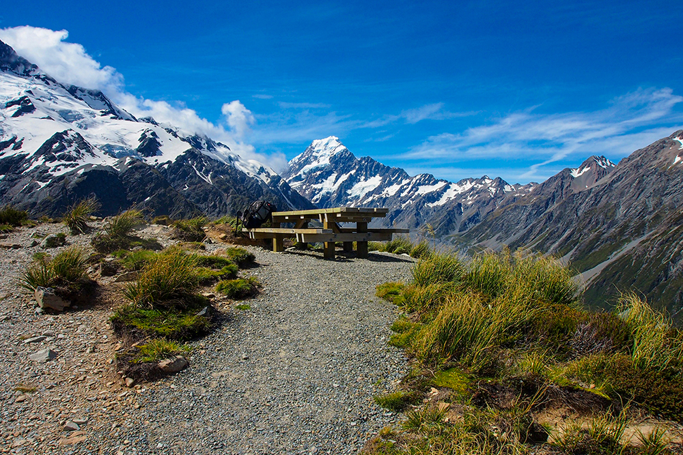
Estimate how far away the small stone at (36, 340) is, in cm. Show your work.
Edges: (23, 340), (47, 336)
Real size ≈ 36.3 cm
Size in the image = √((47 - 23)² + (340 - 336)²) = 24 px
Focal length ≈ 390 px
Distance = focal length · real size / size in the image = 390 · 36.3 / 24 = 589.9 cm
